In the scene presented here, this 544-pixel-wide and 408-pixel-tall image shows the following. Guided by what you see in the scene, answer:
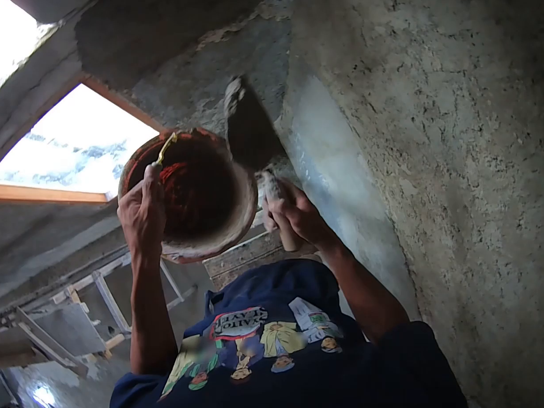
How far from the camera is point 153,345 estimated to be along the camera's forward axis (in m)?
0.346

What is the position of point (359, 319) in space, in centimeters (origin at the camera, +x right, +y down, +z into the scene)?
(15.7, 19.6, 42.3)

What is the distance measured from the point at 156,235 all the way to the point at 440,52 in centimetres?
56.3

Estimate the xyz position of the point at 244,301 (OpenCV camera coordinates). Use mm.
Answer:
(-48, 188, 498)

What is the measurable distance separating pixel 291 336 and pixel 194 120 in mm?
1177

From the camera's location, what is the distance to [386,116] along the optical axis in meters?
0.695

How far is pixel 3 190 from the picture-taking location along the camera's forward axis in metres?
0.708

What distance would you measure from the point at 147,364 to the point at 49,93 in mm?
693

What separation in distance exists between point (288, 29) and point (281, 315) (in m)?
1.007

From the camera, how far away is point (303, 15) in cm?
74.3

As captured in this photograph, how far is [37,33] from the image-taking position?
0.355 m

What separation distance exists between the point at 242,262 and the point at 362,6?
77.2cm

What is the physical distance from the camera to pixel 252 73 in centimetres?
113.4

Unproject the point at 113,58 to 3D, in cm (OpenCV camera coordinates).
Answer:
(-40.8, -39.0, 55.8)

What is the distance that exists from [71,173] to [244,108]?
1.225m

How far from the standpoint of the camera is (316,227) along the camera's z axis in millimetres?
431

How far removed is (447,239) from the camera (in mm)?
643

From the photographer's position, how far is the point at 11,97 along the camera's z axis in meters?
0.400
